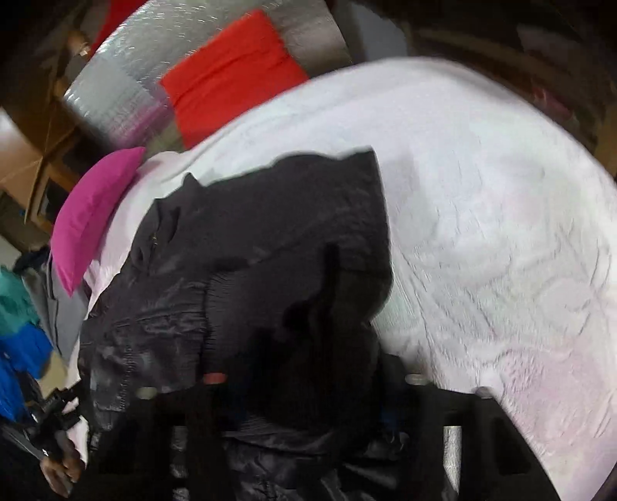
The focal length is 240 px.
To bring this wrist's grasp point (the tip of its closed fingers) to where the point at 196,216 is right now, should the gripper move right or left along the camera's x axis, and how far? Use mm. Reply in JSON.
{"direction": "left", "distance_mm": 136}

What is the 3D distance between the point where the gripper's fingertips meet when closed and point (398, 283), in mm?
64

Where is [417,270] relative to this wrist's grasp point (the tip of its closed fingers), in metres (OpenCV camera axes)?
(0.067, -0.037, 0.014)

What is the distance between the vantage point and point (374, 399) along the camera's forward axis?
0.279ft

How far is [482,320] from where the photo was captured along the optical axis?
111mm

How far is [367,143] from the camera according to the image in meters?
0.211

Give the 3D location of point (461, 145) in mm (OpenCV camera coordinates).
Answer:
(138, -117, 165)

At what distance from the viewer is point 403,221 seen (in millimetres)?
161

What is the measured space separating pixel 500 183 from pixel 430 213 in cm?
7.3

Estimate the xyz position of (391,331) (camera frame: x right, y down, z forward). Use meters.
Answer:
(0.048, 0.036, 0.135)

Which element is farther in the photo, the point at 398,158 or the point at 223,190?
the point at 223,190

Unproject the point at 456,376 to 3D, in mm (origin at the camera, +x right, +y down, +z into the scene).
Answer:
(80, 59, 105)

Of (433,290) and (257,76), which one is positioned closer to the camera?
(433,290)

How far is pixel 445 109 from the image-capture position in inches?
7.70

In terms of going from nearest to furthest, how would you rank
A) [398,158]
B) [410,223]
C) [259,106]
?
[410,223]
[398,158]
[259,106]

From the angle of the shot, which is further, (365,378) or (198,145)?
(198,145)

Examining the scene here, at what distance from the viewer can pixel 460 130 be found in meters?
0.174

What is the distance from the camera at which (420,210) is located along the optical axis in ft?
0.518

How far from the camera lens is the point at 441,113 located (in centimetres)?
19.4

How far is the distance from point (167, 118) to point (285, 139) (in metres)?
0.743

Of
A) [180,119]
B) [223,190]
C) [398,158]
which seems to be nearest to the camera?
[398,158]

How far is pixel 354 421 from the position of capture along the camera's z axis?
0.083 meters

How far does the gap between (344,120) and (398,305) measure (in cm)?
23.8

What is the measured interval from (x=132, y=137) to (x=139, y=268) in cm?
79.8

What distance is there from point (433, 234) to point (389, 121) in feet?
0.517

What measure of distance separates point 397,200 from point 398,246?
0.134ft

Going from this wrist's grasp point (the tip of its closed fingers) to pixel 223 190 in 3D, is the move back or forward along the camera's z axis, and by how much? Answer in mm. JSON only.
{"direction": "forward", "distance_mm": 113}
